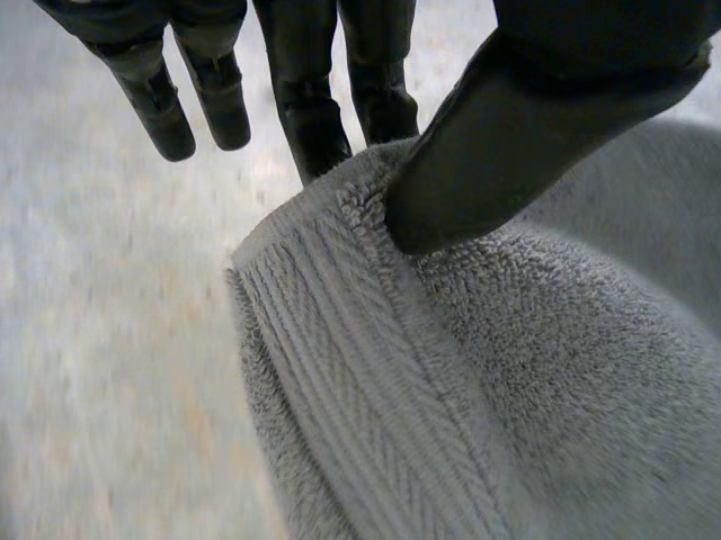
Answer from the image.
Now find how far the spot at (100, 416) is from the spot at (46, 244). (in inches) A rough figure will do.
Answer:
10 in
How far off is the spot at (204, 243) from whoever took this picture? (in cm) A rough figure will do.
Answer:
63 cm
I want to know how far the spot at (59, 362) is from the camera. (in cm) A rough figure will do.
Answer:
55 cm
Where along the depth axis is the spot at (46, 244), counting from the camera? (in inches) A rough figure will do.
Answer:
24 in
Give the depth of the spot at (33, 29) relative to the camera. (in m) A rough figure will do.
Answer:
0.80 m
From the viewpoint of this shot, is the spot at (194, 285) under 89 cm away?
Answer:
yes
